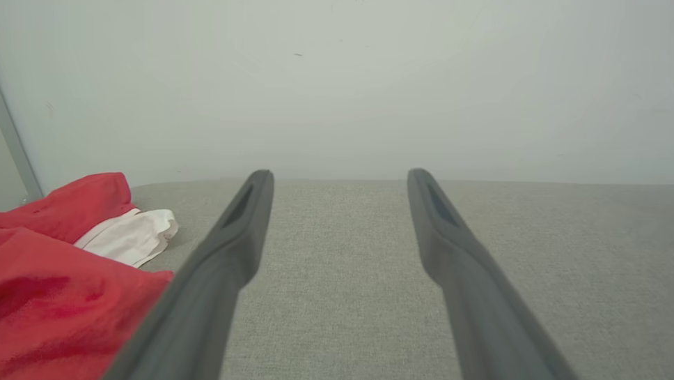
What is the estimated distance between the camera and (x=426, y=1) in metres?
0.518

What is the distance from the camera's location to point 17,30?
0.600 metres

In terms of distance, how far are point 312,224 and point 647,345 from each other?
0.309 meters

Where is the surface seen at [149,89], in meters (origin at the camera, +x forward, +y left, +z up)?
(0.635, 0.355, 0.189)

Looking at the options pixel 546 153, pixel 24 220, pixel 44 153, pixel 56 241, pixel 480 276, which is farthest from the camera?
pixel 44 153

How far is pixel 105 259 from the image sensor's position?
253 mm

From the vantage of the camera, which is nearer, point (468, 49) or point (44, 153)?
point (468, 49)

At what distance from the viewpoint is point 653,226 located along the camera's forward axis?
363 mm

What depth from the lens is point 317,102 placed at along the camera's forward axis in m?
0.616

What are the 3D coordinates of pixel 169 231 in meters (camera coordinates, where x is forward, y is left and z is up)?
(0.356, 0.170, -0.041)

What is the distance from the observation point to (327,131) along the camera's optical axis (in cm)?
64.1

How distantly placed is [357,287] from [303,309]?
50mm

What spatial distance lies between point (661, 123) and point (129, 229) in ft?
2.800

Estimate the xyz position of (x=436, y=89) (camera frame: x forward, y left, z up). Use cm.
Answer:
(58.4, -17.6, 17.8)

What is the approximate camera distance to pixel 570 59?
53.8 centimetres

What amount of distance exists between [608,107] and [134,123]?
897 millimetres

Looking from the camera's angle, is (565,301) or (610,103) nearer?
(565,301)

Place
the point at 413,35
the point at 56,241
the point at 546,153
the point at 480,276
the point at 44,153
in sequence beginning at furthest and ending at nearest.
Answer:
the point at 44,153, the point at 546,153, the point at 413,35, the point at 56,241, the point at 480,276

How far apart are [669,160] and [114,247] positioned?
0.907m

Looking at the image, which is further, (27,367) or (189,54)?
(189,54)

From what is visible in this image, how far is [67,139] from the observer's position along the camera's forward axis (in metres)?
0.707

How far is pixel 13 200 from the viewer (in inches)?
28.32

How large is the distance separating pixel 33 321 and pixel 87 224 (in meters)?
0.162
